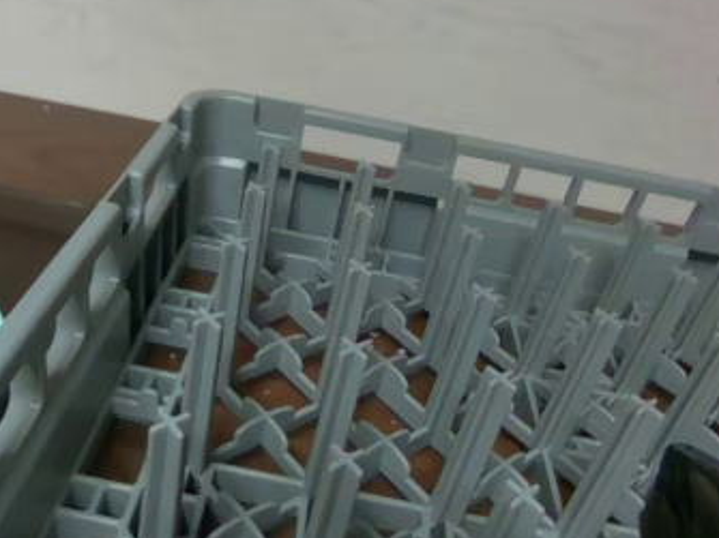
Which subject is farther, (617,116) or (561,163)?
(617,116)

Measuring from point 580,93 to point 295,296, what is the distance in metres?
0.32

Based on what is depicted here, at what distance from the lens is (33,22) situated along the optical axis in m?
0.56

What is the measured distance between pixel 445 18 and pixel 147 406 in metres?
0.39

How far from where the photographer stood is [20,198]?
1.420 ft

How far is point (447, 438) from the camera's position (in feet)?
1.11

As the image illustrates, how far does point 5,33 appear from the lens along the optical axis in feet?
1.83

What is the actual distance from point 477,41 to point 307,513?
1.342 feet

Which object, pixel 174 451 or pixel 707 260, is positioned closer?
pixel 174 451

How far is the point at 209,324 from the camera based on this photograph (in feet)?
0.80

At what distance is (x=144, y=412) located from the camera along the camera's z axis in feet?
1.01

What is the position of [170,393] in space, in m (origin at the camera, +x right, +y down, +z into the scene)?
(-0.090, 0.059, 0.326)

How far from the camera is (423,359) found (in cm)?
38.2

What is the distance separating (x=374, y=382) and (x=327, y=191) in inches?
5.67

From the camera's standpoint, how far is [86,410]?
0.903 ft

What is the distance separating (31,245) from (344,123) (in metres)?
0.20

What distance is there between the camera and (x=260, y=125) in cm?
42.6

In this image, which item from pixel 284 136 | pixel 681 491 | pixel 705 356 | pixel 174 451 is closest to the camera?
pixel 681 491

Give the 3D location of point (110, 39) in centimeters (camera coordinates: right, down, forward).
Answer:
(-20.9, -19.2, 56.1)

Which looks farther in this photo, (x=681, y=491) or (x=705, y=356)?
(x=705, y=356)

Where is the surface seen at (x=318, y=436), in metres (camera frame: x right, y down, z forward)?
(-0.016, 0.065, 0.273)

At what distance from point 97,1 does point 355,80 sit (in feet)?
0.72

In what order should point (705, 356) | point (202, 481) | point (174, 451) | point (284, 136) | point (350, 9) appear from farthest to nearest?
point (350, 9)
point (284, 136)
point (705, 356)
point (202, 481)
point (174, 451)
